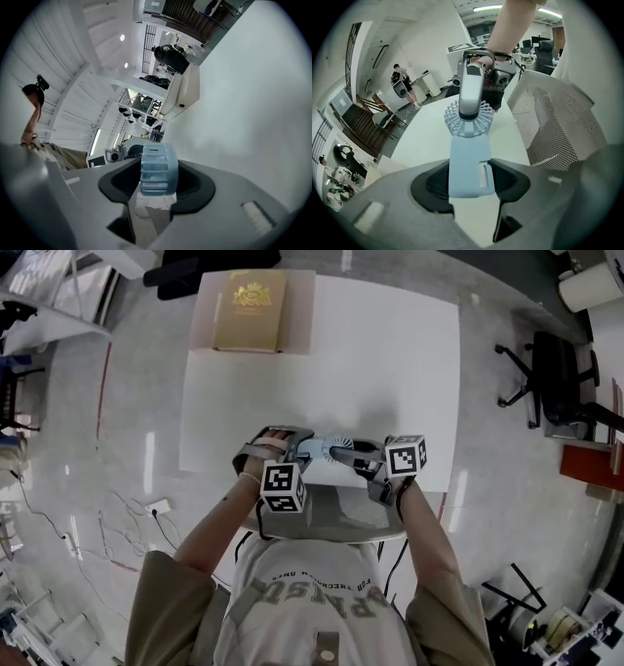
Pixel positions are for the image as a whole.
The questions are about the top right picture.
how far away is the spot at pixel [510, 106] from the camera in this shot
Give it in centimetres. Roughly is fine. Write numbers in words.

Twenty-five centimetres.

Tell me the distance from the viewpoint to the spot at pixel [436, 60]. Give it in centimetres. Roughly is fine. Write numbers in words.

One hundred sixty-seven centimetres.

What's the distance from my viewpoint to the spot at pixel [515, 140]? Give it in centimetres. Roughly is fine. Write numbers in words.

Seventeen centimetres.

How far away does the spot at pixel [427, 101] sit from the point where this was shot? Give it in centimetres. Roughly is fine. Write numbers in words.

Two hundred twenty centimetres.

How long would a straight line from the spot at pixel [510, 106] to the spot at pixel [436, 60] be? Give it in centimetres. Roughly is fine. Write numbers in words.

Two hundred fifty-two centimetres.

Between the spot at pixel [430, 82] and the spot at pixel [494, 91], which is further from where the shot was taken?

The spot at pixel [430, 82].

